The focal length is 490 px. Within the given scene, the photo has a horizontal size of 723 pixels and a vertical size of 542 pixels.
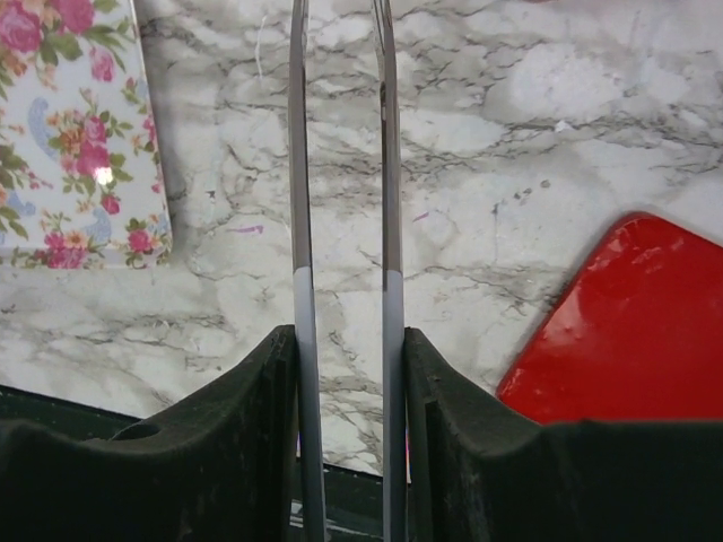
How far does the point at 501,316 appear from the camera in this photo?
1.174 ft

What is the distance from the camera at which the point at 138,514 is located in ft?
0.160

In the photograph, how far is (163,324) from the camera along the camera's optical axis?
1.255 ft

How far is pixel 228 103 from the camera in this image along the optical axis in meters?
0.317

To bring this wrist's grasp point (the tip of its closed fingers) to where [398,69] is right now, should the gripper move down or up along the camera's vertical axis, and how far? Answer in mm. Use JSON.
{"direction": "up", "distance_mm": 143}

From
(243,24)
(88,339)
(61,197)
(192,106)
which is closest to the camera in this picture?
(243,24)

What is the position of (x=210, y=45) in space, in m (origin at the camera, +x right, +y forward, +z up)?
(-0.093, 0.305, 0.140)

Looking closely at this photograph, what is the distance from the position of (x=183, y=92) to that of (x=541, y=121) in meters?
0.229

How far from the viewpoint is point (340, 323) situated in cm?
37.0

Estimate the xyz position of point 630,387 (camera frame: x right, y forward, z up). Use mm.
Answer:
(207, 370, -90)

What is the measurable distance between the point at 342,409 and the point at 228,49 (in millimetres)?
276

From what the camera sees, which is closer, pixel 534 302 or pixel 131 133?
pixel 131 133

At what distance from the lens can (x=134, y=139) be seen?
12.86 inches

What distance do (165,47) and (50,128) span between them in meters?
0.098

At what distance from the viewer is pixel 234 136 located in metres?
0.324

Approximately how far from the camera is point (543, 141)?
0.310 m

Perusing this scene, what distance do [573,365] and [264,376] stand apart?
1.062 feet

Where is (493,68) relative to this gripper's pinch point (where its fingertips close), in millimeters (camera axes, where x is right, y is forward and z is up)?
(83, 148, 143)

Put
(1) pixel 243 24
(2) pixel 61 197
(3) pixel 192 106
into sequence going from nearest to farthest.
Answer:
(1) pixel 243 24
(3) pixel 192 106
(2) pixel 61 197

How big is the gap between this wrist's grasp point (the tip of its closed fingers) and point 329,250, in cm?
20.4

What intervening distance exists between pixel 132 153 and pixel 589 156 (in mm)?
300

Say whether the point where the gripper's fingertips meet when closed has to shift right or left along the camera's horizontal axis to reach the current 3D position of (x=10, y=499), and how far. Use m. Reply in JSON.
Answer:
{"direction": "left", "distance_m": 0.021}

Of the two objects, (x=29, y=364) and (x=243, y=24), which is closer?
(x=243, y=24)

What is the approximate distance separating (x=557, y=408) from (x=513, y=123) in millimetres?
222

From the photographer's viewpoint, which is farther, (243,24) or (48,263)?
(48,263)

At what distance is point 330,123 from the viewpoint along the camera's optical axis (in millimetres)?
316

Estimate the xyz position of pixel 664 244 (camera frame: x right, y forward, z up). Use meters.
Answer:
(0.206, 0.326, 0.018)
